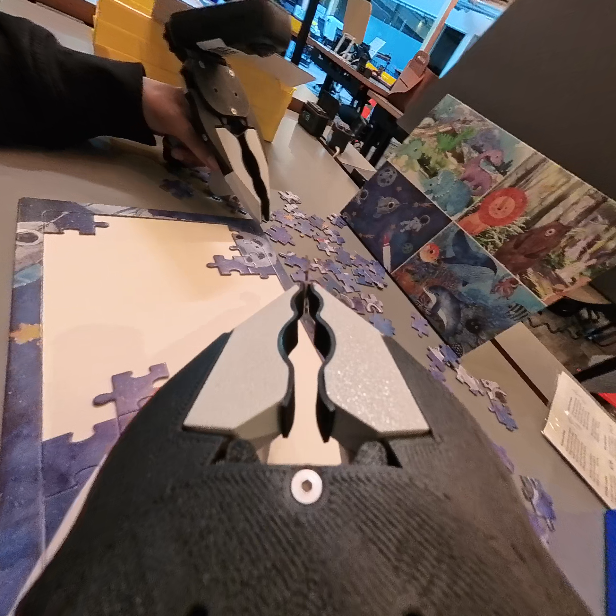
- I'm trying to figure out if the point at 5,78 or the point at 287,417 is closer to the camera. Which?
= point at 287,417
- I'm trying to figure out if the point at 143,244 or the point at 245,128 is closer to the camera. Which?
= point at 143,244
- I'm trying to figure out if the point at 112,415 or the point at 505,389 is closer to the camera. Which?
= point at 112,415
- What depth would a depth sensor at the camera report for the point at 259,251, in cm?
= 30.4
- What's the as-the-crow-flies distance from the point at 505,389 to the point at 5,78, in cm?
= 61.5
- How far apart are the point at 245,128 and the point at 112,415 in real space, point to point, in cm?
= 30.7
